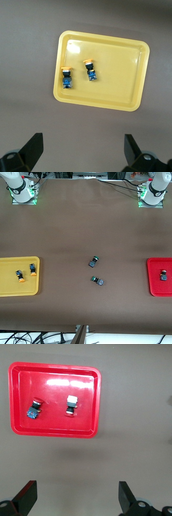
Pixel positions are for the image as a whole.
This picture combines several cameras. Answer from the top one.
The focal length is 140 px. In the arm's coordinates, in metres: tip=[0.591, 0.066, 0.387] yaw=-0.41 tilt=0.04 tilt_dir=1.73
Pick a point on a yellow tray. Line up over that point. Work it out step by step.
Yellow tray: pixel (118, 82)
Spot straight below the gripper: (92, 93)
Offset right in the image ≈ 0.103 m
Offset up in the image ≈ 0.041 m
Image right, in the arm's axes = (cos(yaw), sin(yaw)) = (cos(-0.41), sin(-0.41)) = (0.917, -0.399)
Image up, in the arm's axes = (-sin(yaw), cos(yaw)) = (0.399, 0.917)
Move = offset right · image right + offset up · image up = 0.103 · (0.917, -0.399) + 0.041 · (0.399, 0.917) = (0.111, -0.003) m
New position = tip + move = (0.591, 0.066) + (0.111, -0.003) = (0.702, 0.063) m
Distance to move = √(0.111² + (-0.003)²) = 0.111 m
Lined up before the move (within 0.02 m)? 0.111 ≥ 0.02, so no
